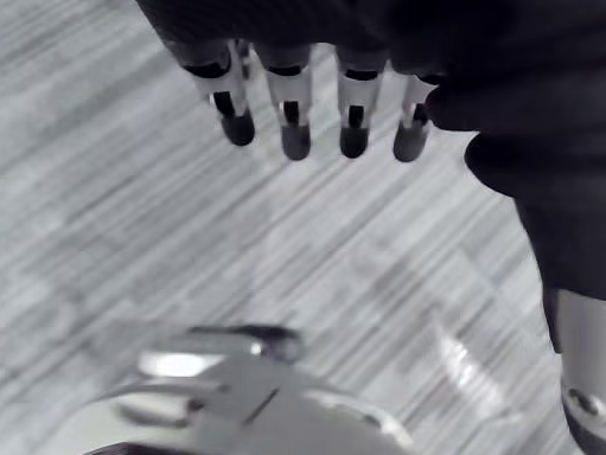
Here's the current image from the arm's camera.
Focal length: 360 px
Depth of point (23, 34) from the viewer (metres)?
0.668 metres

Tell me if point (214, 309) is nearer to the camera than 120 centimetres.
yep

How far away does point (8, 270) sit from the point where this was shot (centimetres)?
57.4 centimetres

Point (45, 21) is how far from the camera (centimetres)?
68.0 centimetres

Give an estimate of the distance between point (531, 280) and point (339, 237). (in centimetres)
40.6 centimetres

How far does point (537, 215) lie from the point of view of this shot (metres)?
0.060 metres

